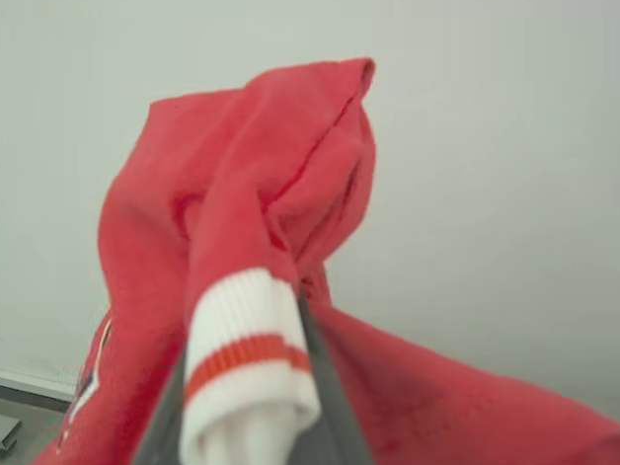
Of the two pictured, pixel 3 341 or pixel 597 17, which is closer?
pixel 597 17

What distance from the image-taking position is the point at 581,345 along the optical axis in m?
0.457

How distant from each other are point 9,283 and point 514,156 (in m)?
0.626

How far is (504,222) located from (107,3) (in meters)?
0.391

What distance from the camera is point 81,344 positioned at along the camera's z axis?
24.79 inches

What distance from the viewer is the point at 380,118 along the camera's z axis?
1.334 feet

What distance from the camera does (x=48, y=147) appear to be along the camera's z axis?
0.491 m

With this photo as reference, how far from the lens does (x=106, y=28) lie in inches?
16.53

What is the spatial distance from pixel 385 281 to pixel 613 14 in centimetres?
26.4

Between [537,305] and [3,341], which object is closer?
[537,305]

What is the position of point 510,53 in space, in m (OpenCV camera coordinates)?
(0.142, -0.127, 0.368)

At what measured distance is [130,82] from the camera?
43.9cm

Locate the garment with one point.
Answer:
(247,189)

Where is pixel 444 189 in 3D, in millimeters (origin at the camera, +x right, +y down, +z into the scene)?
(111, -35, 421)

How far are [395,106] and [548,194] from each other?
0.460ft

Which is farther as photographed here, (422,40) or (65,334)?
(65,334)

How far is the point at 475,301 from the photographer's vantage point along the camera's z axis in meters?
0.461

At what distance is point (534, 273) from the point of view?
437 mm
